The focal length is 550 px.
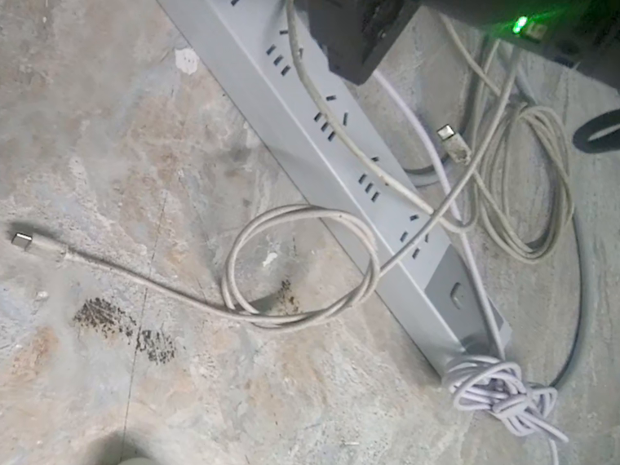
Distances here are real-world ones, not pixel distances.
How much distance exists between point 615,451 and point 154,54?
1.559ft

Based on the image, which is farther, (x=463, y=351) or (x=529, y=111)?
(x=529, y=111)

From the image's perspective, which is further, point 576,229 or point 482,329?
point 576,229

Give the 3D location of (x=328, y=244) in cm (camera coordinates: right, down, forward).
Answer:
(0.7, 0.7, 35.2)

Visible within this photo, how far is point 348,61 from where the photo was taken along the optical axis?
217mm

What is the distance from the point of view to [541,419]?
0.457 metres

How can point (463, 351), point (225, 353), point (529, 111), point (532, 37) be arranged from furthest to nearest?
point (529, 111), point (463, 351), point (225, 353), point (532, 37)

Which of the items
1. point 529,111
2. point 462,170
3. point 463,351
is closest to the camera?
point 463,351

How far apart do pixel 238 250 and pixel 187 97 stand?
0.084 meters

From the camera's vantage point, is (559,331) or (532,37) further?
(559,331)

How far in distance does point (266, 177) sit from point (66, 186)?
0.396 feet

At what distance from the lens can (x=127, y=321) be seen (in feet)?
0.857

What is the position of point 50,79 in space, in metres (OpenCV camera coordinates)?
(-0.125, -0.071, 0.246)

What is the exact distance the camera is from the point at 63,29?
0.831ft

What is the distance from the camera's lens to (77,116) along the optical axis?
0.254 meters

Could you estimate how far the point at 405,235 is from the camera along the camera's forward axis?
1.151 feet

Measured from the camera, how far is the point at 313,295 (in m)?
0.342

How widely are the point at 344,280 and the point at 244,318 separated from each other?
0.078m

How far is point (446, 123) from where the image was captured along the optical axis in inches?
17.10

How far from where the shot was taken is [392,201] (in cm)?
34.6

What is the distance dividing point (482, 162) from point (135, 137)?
10.59 inches

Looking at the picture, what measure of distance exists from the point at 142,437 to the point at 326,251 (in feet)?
0.501

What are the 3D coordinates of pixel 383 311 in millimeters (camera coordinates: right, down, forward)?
(41, 47, 377)
